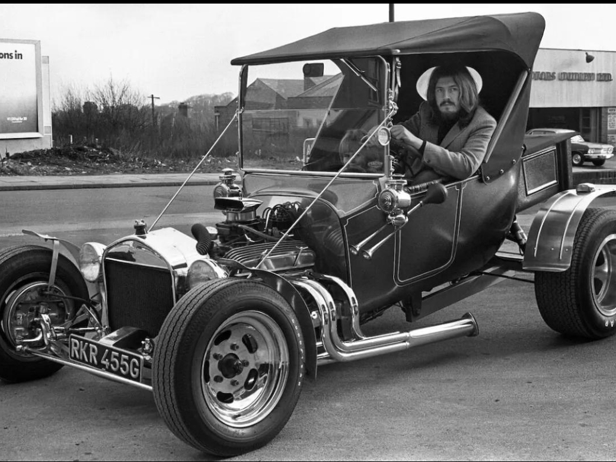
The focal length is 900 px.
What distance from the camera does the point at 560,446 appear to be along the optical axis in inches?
164

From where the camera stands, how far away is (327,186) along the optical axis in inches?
193

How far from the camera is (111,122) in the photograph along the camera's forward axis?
36.1 meters

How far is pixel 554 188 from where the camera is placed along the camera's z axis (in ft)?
22.0

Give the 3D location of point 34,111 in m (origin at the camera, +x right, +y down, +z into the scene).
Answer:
(-10.70, -4.66, 35.06)

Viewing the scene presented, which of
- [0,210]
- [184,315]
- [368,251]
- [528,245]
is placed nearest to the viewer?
[184,315]

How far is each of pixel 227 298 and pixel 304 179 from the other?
1.55 metres

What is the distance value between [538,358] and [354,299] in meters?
1.59

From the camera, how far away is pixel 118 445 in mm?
4174

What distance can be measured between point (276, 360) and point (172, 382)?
0.60 m

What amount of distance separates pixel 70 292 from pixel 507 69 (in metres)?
3.27

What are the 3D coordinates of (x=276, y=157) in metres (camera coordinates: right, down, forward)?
(-0.20, -0.47, 5.79)

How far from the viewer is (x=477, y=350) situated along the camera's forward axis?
600cm

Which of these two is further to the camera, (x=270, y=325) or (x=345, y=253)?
(x=345, y=253)

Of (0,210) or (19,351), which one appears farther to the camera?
(0,210)

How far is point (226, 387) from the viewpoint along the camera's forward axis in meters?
4.25

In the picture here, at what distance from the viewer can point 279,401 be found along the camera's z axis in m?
4.25

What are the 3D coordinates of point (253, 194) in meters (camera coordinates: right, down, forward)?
(-0.34, -0.23, 5.60)

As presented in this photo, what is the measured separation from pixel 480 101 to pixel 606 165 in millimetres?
30525

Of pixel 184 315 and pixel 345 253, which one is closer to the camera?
pixel 184 315

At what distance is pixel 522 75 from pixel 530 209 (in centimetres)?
1220

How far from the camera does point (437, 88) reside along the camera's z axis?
19.2ft

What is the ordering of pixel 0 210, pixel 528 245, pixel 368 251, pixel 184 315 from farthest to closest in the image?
pixel 0 210
pixel 528 245
pixel 368 251
pixel 184 315
